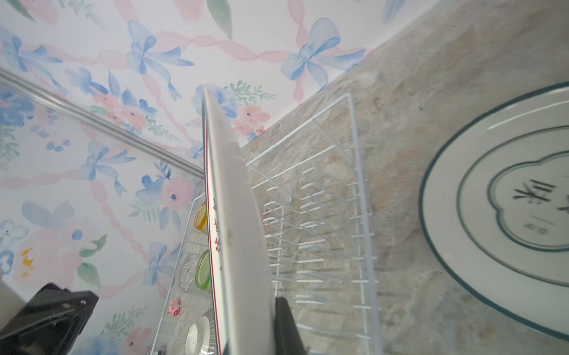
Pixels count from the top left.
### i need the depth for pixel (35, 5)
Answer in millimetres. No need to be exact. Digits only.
458

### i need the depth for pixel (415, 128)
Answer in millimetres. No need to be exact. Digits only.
319

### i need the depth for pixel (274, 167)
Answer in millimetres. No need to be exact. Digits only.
546

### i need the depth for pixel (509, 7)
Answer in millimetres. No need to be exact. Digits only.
298

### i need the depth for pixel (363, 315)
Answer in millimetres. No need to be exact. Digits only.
268

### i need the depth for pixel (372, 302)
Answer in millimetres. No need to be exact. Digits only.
263

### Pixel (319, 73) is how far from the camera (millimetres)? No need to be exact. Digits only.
525

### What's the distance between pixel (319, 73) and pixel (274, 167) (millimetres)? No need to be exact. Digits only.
228

